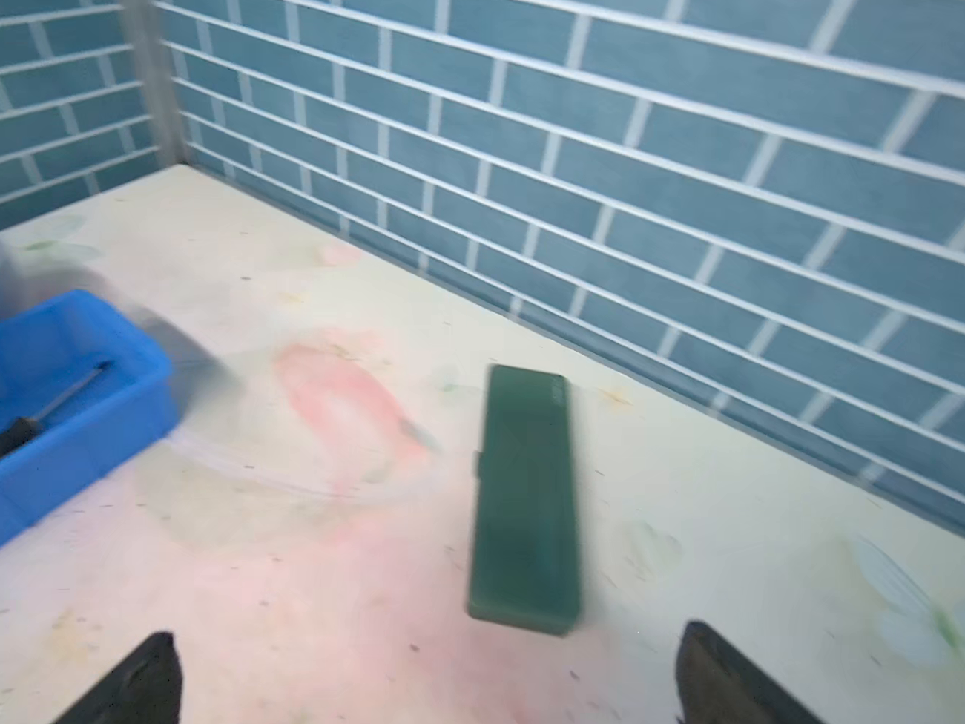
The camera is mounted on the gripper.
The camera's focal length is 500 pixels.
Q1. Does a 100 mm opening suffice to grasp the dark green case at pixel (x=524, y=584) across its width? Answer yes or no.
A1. yes

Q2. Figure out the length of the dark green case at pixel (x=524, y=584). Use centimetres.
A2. It measures roughly 20.0 cm.

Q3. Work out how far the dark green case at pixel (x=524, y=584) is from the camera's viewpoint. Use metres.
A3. It's 0.313 m away.

